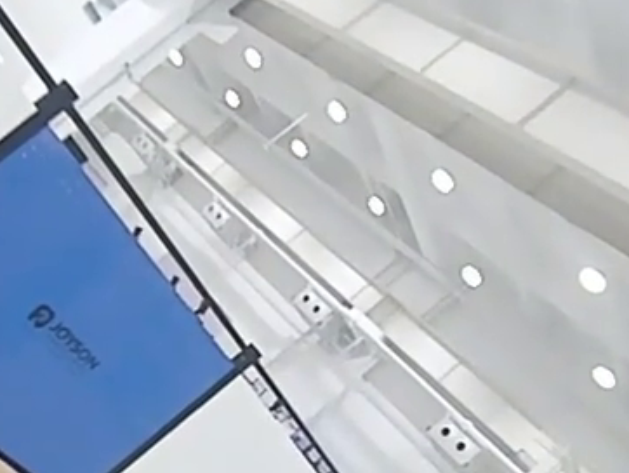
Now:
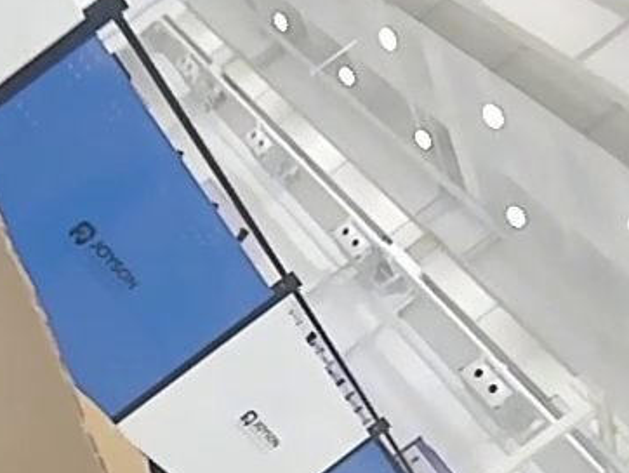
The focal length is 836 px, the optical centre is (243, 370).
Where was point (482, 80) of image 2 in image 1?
[429, 148]
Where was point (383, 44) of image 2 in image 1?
[332, 117]
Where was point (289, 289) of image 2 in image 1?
[249, 360]
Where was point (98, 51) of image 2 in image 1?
[49, 140]
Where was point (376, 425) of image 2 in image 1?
out of view
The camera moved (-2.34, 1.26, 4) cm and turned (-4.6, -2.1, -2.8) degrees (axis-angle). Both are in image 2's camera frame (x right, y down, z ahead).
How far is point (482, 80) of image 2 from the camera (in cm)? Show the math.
Same point in image 1: (429, 148)
Lens distortion: small
Without the rotation = (429, 148) rotated by (4.6, 2.1, 2.8) degrees = (479, 83)
Shift in x = 479 − 482 = -3 px, too small to triangulate
Depth ≈ 763.2 cm
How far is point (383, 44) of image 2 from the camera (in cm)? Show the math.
Same point in image 1: (332, 117)
Lens distortion: small
Without the rotation = (332, 117) rotated by (4.6, 2.1, 2.8) degrees = (380, 46)
Shift in x = 380 − 383 = -3 px, too small to triangulate
Depth ≈ 831.8 cm
